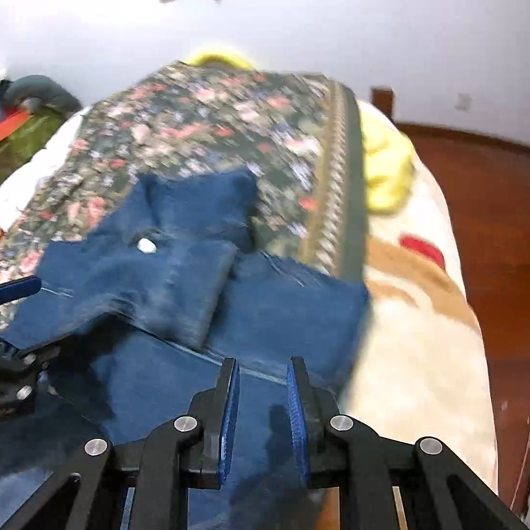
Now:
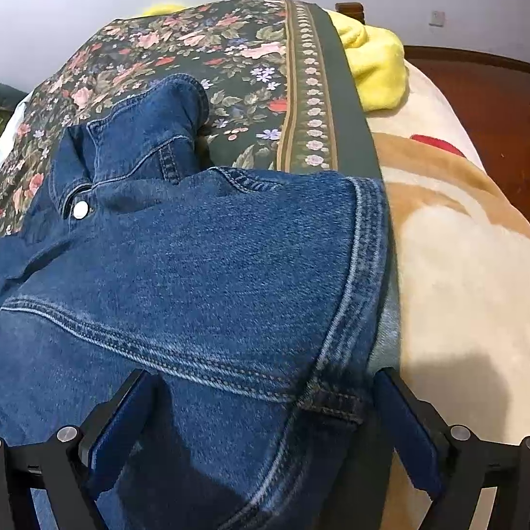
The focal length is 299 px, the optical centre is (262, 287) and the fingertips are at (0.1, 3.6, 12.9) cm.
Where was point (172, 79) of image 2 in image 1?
[238, 171]
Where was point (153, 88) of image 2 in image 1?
[221, 170]
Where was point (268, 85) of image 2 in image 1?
[303, 183]
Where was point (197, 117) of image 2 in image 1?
[251, 204]
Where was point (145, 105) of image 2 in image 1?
[215, 186]
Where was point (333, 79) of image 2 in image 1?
[351, 190]
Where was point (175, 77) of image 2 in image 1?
[240, 168]
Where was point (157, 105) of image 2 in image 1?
[225, 190]
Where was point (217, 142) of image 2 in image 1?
[262, 227]
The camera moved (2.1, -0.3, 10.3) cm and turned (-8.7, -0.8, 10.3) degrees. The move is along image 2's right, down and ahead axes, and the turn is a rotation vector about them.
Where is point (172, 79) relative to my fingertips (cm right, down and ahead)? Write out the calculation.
Same point in image 1: (238, 171)
Lens distortion: too large to triangulate
Depth by eye ≈ 18.5 cm
Right of the camera ≈ -7.1 cm
Down from the camera ≈ -16.3 cm
Offset = (right, down, depth) − fingertips = (-7.1, -16.3, 18.5) − (0.1, 3.6, 12.9) = (-7.2, -19.9, 5.6) cm
Between the fingers? no
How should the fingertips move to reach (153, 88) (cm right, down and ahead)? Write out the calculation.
Same point in image 1: (221, 170)
Lens distortion: too large to triangulate
Depth by eye ≈ 19.1 cm
Right of the camera ≈ -8.8 cm
Down from the camera ≈ -16.2 cm
Offset = (right, down, depth) − fingertips = (-8.8, -16.2, 19.1) − (0.1, 3.6, 12.9) = (-8.9, -19.8, 6.2) cm
Between the fingers? no
